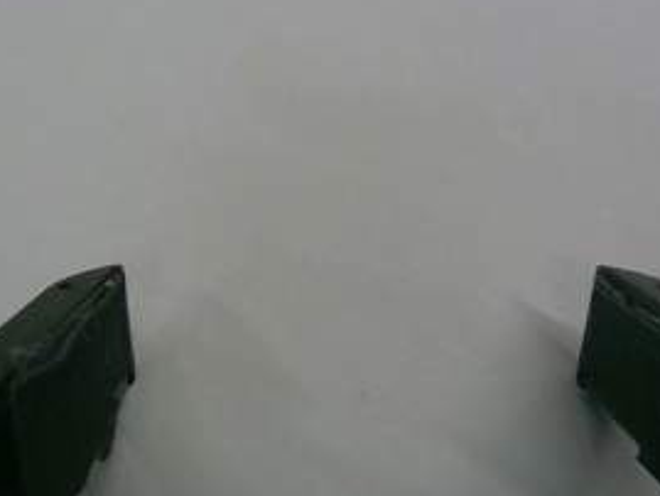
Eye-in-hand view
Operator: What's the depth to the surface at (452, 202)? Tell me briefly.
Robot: The surface at (452, 202) lies at roughly 12.3 cm from the camera.
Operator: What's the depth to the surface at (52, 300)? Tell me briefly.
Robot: The surface at (52, 300) lies at roughly 7.4 cm from the camera.
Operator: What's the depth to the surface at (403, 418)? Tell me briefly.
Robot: The surface at (403, 418) lies at roughly 10.0 cm from the camera.
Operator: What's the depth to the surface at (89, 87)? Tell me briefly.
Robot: The surface at (89, 87) lies at roughly 13.7 cm from the camera.
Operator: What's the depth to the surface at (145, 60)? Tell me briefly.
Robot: The surface at (145, 60) lies at roughly 14.2 cm from the camera.
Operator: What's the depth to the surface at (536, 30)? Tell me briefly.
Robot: The surface at (536, 30) lies at roughly 15.1 cm from the camera.
